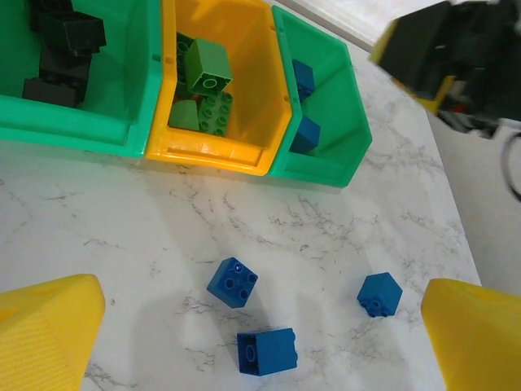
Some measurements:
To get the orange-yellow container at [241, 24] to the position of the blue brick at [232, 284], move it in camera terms 0.003m to the left, 0.258m down and 0.072m back.
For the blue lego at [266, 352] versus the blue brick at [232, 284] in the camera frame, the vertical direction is down.
